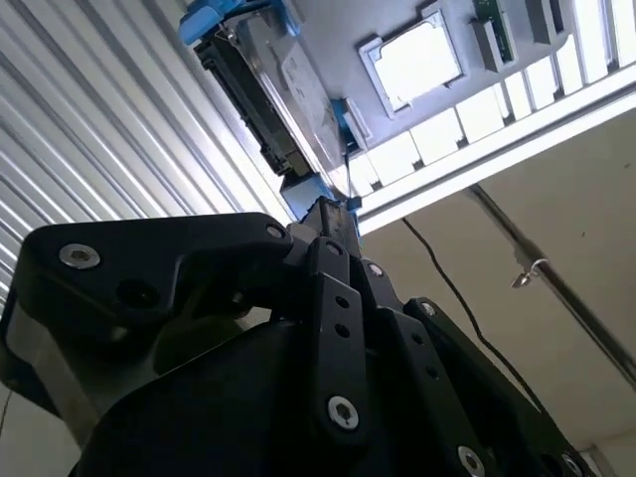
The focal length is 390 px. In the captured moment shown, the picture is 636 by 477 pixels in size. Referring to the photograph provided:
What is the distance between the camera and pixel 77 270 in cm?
6.5

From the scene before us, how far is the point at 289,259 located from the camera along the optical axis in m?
0.106

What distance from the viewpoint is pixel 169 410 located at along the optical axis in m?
0.057

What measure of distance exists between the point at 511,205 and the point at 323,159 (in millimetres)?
1240

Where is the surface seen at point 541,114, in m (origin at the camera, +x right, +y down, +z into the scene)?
(0.180, -0.103, 0.315)

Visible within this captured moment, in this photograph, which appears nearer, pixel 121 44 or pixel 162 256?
pixel 162 256

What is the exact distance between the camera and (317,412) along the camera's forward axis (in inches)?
2.35

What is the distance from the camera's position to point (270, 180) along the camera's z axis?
1.129 ft

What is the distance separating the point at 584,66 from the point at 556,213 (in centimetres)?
113.2

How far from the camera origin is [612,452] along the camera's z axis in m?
1.914

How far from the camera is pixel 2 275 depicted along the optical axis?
0.395m

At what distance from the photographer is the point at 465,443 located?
0.066 metres

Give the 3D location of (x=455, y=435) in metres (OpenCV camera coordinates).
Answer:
(0.023, 0.033, 0.066)

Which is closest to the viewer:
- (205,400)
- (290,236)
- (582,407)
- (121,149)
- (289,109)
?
(205,400)

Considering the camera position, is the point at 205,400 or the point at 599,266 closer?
the point at 205,400

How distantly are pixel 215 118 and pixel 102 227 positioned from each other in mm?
259

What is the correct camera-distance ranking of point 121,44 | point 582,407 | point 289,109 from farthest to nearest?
point 582,407 > point 121,44 > point 289,109

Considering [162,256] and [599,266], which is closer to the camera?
[162,256]

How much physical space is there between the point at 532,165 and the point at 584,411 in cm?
130.1

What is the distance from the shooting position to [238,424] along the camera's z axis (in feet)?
0.198

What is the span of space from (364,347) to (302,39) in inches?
10.10

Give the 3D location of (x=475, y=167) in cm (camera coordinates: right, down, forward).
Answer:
(13.6, -6.4, 33.7)

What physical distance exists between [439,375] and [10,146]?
386 mm
